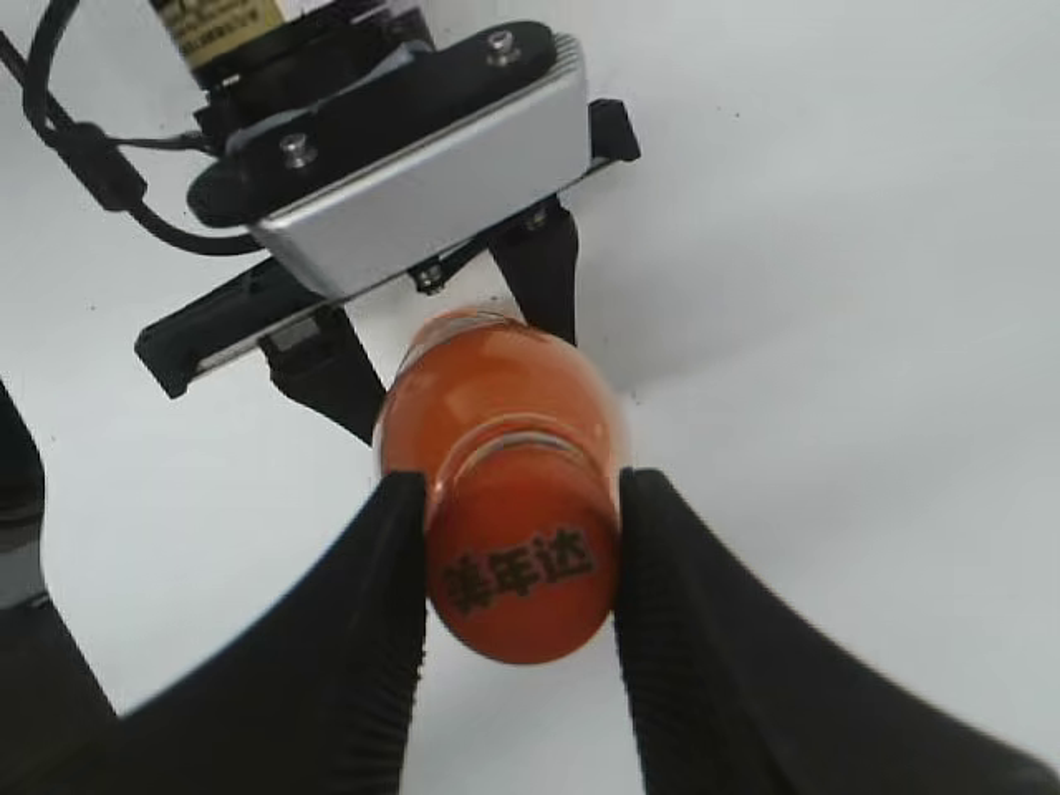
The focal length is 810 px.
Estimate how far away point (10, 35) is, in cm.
33.1
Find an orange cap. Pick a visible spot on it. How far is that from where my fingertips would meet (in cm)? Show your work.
Where the fingertips would meet: pixel (525, 537), depth: about 12.1 cm
Orange cap: pixel (524, 529), depth: about 11.6 cm
Ahead = object depth - fingertip depth = 11.6 - 12.1 = -0.5 cm
Right of the fingertips: about 0.0 cm
Down from the fingertips: about -0.2 cm
Straight-line distance = sqrt(ahead^2 + right^2 + down^2) = sqrt((-0.5)^2 + 0.0^2 + (-0.2)^2) = 0.5 cm
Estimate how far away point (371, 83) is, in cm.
16.9
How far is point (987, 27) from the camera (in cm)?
37.7
